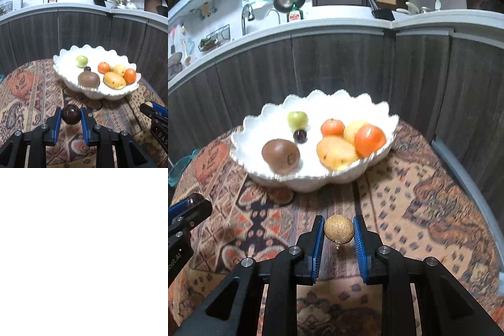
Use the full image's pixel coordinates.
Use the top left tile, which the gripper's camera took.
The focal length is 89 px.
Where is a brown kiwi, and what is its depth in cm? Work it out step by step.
Location: (88, 79)
Edges: (77, 78), (100, 80)
Apparent size = √((100 - 77)² + (80 - 78)²) = 23 px
Actual size ≈ 5.8 cm
Depth = focal length × actual size / apparent size = 89 × 5.8 / 23 = 22.4 cm
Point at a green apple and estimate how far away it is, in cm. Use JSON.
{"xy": [81, 61], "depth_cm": 30.8}
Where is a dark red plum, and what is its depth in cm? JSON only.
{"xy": [71, 114], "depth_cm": 10.6}
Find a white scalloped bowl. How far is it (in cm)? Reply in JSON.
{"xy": [66, 56], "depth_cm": 31.9}
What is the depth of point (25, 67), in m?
0.350
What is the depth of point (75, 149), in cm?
13.9
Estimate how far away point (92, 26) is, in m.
0.585
